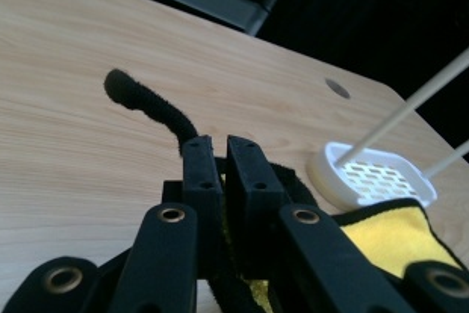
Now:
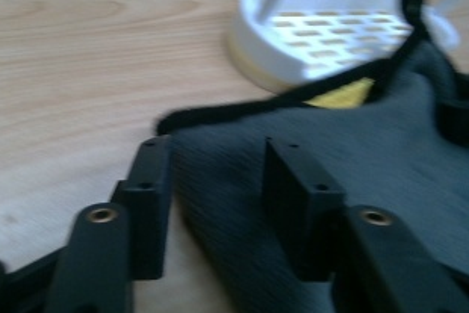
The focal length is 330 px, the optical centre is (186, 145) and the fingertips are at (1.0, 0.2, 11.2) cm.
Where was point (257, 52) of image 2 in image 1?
[333, 182]
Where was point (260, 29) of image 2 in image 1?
[336, 170]
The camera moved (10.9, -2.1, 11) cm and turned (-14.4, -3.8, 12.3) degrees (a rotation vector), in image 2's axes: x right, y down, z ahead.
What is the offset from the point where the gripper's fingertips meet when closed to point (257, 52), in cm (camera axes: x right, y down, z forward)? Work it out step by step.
Match in image 1: (333, 182)
Lens distortion: small
Corrected for the turn = (333, 182) rotated by (14.4, 3.8, -12.3) degrees = (358, 63)
Parallax in x = 358 - 257 = 101 px
Pixels from centre = 358 - 186 = 172 px
Depth = (focal length * move right - pixels from centre * move ahead) / parallax = (330 * 10.9 - 172 * 11) / 101 = (3597 - 1892) / 101 = 1705 / 101 = 16.9 cm
Right of the camera = (x - centre x) * depth / focal length = (257 - 186) * 16.9 / 330 = 3.6 cm
Down from the camera = (y - centre y) * depth / focal length = (52 - 145) * 16.9 / 330 = -4.8 cm
Offset = (right, down, depth) - fingertips = (3.6, -4.8, 16.9) - (1.0, 0.2, 11.2) = (2.6, -5.0, 5.7) cm
Between the fingers? no
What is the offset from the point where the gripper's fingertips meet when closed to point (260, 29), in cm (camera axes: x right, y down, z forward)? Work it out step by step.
Match in image 1: (336, 170)
Lens distortion: small
Corrected for the turn = (336, 170) rotated by (14.4, 3.8, -12.3) degrees = (360, 49)
Parallax in x = 360 - 260 = 100 px
Pixels from centre = 360 - 186 = 174 px
Depth = (focal length * move right - pixels from centre * move ahead) / parallax = (330 * 10.9 - 174 * 11) / 100 = (3597 - 1914) / 100 = 1683 / 100 = 16.8 cm
Right of the camera = (x - centre x) * depth / focal length = (260 - 186) * 16.8 / 330 = 3.8 cm
Down from the camera = (y - centre y) * depth / focal length = (29 - 145) * 16.8 / 330 = -5.9 cm
Offset = (right, down, depth) - fingertips = (3.8, -5.9, 16.8) - (1.0, 0.2, 11.2) = (2.8, -6.1, 5.6) cm
Between the fingers? no
